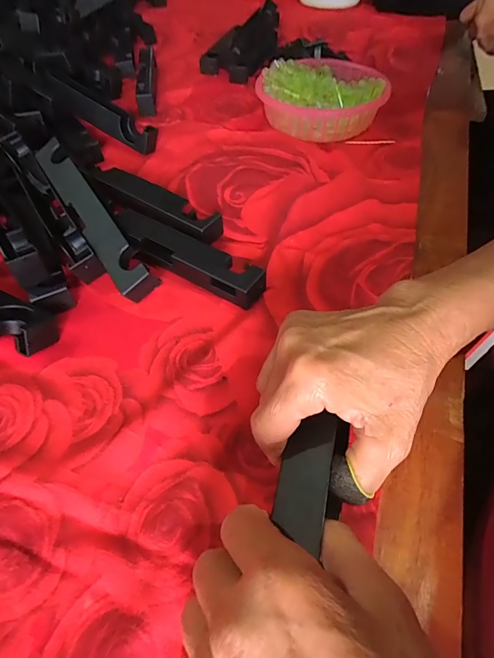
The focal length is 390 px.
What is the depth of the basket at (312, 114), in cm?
52.2
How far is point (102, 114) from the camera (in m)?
0.47
